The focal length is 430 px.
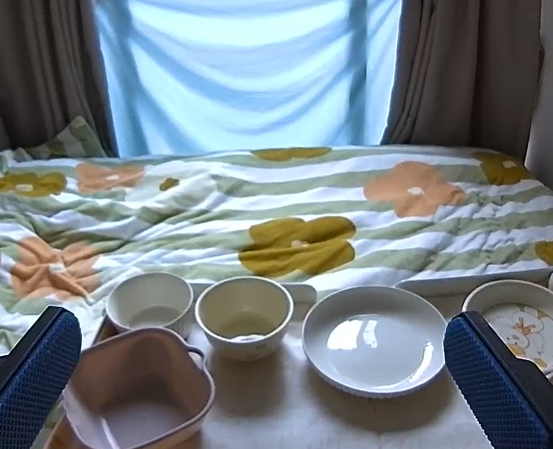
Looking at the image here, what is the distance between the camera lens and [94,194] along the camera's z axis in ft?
3.864

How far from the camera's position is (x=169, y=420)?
1.364ft

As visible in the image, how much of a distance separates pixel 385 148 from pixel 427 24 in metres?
0.462

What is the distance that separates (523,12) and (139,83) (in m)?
1.479

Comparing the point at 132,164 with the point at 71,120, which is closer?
the point at 132,164

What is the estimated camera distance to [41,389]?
0.279 feet

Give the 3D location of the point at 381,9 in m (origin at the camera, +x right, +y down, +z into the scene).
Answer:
(0.400, -0.799, 1.441)

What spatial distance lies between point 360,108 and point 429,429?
1416mm

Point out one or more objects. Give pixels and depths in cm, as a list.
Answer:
- flowered quilt [237, 216]: 111.2 cm
- plain white plate [375, 340]: 51.2 cm
- pink handled bowl [139, 395]: 44.3 cm
- white bowl [150, 302]: 53.9 cm
- white duck plate [524, 325]: 49.9 cm
- cream bowl [244, 318]: 52.6 cm

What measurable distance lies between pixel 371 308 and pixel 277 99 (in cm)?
121.3

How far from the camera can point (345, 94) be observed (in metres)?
1.602

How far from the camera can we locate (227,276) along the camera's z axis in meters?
0.892

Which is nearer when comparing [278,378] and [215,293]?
[278,378]

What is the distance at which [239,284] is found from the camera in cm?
53.0

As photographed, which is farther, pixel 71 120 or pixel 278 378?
pixel 71 120

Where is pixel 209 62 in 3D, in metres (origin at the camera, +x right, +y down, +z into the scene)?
(-0.251, -0.606, 1.526)

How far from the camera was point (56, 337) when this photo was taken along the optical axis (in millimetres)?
94

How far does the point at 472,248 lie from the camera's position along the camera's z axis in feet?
3.151
